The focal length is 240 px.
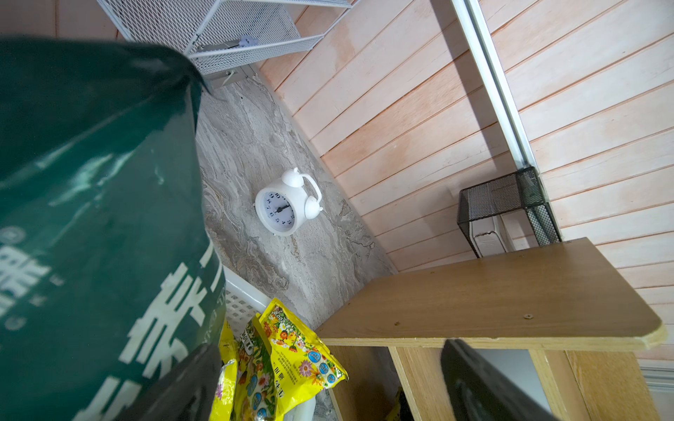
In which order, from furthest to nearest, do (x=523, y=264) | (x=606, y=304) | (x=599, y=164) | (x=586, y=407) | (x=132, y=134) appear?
(x=599, y=164) → (x=586, y=407) → (x=523, y=264) → (x=606, y=304) → (x=132, y=134)

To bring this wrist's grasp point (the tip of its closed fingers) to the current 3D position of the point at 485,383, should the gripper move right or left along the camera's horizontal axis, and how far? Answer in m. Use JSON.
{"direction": "right", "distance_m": 0.045}

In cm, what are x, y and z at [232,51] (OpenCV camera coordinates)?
(-10.3, -15.9, 24.6)

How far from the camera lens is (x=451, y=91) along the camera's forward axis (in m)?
0.45

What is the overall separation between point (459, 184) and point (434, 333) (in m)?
0.37

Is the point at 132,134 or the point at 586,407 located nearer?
the point at 132,134

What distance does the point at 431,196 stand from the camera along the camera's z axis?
22.72 inches

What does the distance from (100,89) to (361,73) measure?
50.5cm

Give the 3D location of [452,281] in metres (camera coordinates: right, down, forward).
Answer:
(0.198, 0.104, 0.388)

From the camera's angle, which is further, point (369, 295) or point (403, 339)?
point (369, 295)

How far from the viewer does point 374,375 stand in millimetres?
471

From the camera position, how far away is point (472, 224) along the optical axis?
17.11 inches

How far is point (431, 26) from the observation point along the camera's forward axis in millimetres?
412

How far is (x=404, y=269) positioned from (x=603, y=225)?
0.44 meters

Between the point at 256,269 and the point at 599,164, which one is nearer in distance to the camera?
the point at 256,269

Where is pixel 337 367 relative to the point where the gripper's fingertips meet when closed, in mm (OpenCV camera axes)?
(6, 103, 158)

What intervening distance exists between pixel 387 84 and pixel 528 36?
228 mm

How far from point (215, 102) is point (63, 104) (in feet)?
1.40

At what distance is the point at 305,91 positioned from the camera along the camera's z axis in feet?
1.79

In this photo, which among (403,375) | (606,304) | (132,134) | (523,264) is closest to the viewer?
(132,134)

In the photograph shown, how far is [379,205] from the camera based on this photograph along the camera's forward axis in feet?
2.09

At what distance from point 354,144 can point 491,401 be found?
1.790 ft

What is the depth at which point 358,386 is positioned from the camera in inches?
17.07

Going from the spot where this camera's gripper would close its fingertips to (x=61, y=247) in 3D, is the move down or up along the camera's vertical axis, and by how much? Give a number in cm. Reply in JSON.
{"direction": "up", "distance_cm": 4.3}

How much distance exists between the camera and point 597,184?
0.46 meters

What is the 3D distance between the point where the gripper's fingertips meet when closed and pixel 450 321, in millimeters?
249

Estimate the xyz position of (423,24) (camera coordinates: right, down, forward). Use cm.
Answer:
(16.1, -31.3, 41.4)
